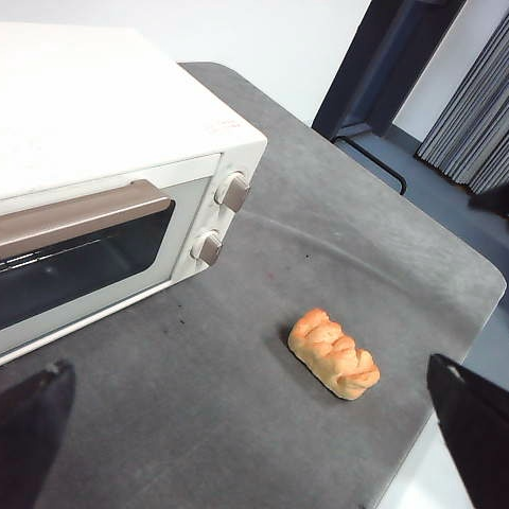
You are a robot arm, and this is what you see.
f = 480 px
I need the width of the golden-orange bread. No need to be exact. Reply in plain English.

6 cm, roughly.

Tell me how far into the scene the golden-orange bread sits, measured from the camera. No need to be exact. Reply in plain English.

That's 52 cm.

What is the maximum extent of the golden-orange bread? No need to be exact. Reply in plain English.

It comes to about 10 cm.

